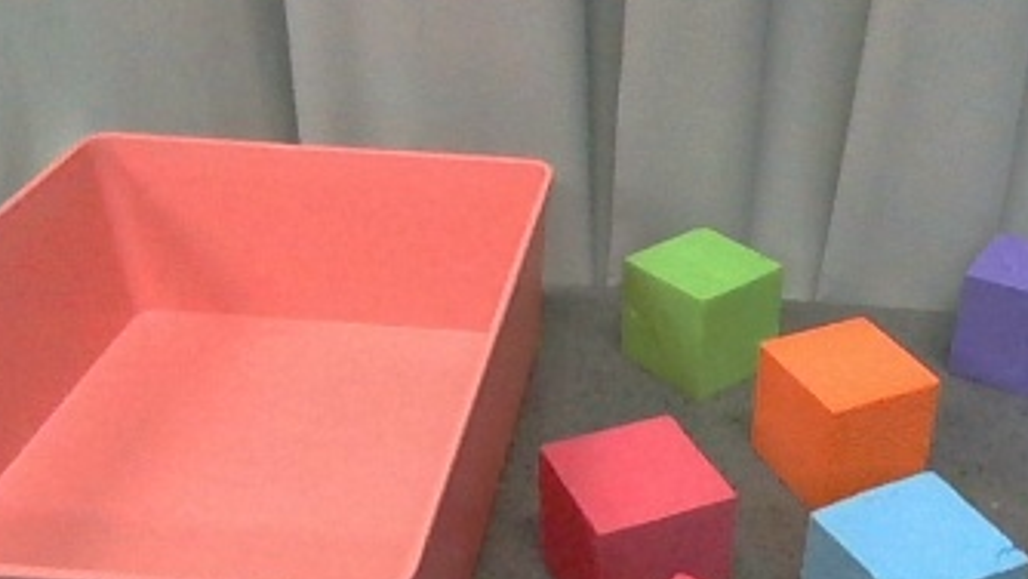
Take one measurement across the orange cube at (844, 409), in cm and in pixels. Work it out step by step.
True span ~ 9.3 cm
Opposite edges: (751, 433), (936, 387)
Span in pixels = sqrt((936 - 751)**2 + (433 - 387)**2) = 191 px
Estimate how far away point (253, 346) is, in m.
0.66
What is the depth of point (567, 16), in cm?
65.2
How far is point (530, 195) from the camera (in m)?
0.64
